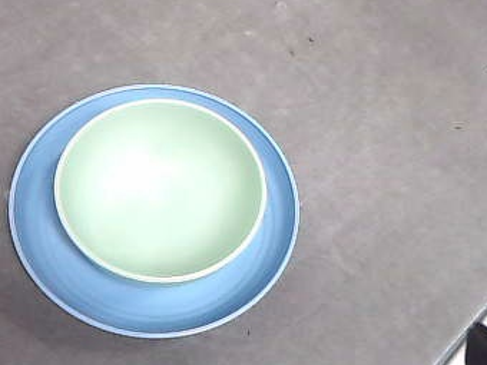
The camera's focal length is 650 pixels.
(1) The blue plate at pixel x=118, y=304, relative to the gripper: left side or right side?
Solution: Left.
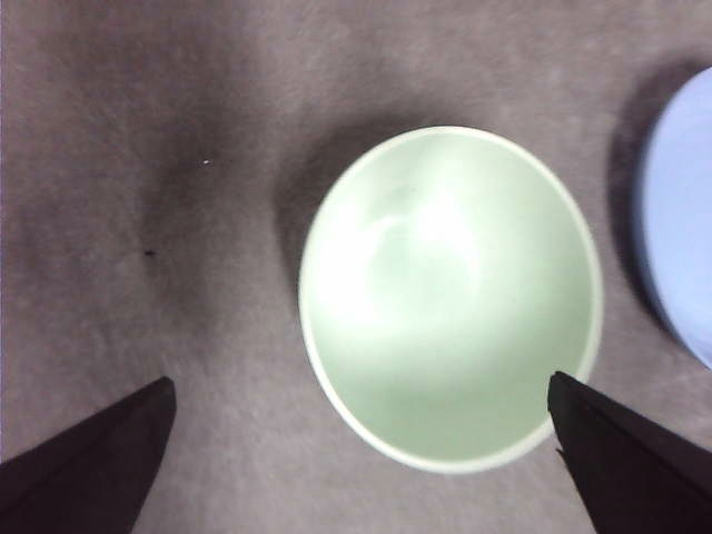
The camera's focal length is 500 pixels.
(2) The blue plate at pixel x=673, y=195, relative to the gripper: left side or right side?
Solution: Right.
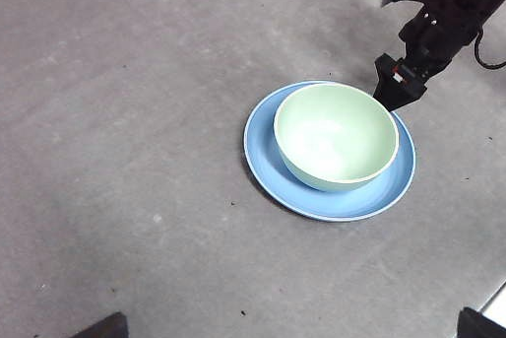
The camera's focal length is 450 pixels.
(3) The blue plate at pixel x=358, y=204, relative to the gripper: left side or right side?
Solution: Right.
